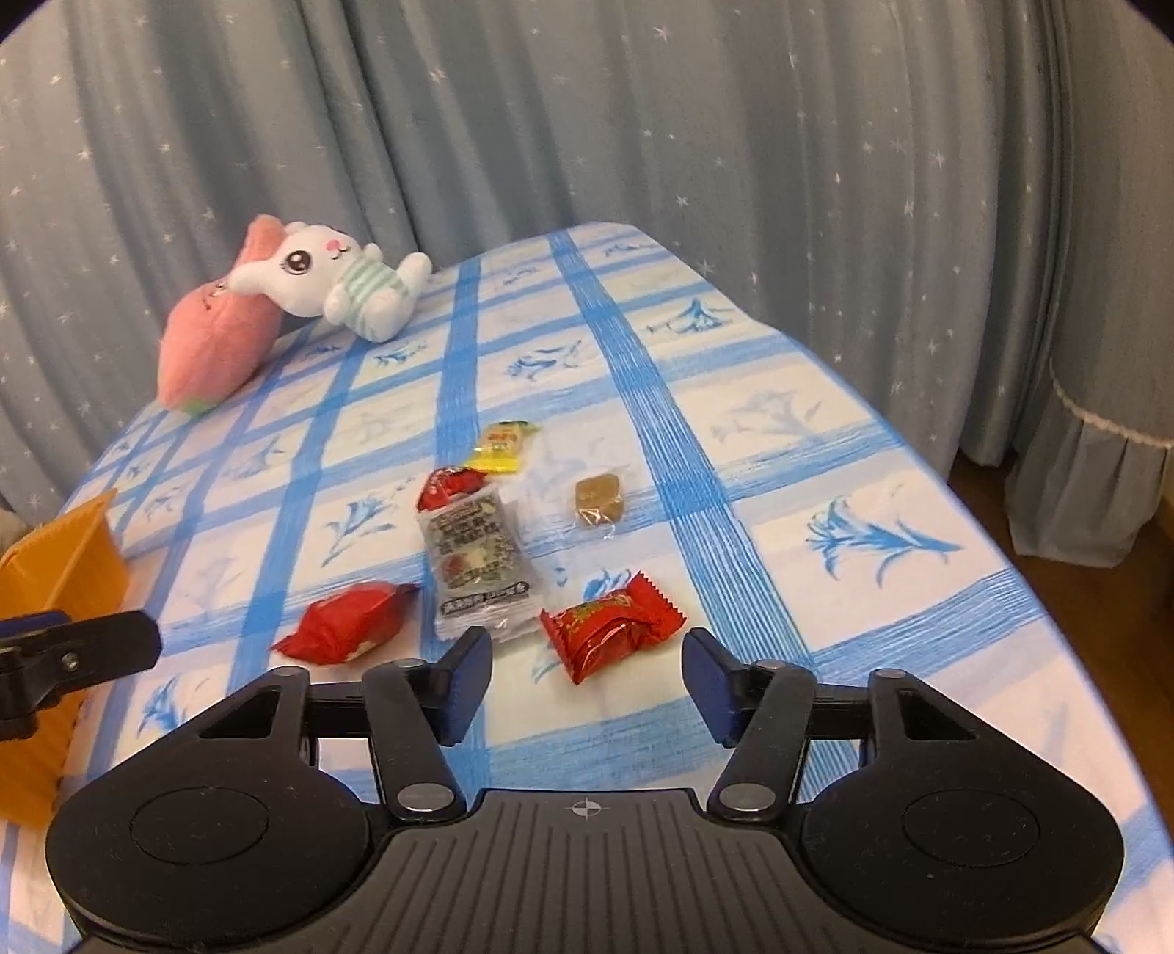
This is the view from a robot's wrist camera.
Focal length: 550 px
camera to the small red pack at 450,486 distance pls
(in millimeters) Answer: ~279 mm
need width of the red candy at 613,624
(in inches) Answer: ~0.9 in
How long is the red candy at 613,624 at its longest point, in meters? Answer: ~0.045 m
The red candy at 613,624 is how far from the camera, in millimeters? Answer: ~190 mm
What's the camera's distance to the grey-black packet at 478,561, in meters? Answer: ~0.223 m
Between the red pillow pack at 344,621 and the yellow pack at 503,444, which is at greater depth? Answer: the yellow pack
